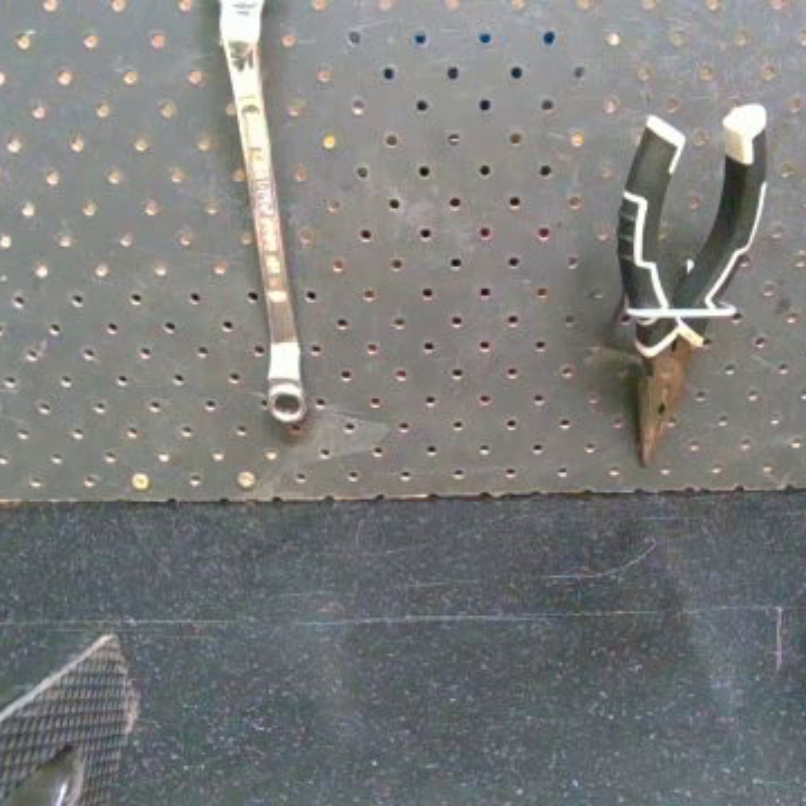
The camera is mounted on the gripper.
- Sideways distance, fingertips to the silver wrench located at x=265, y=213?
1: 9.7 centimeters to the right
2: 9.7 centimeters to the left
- 2
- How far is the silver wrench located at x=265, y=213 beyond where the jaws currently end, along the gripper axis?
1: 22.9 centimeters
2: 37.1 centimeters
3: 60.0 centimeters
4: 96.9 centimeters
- 1
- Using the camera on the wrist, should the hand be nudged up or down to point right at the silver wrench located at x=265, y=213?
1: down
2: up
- 2
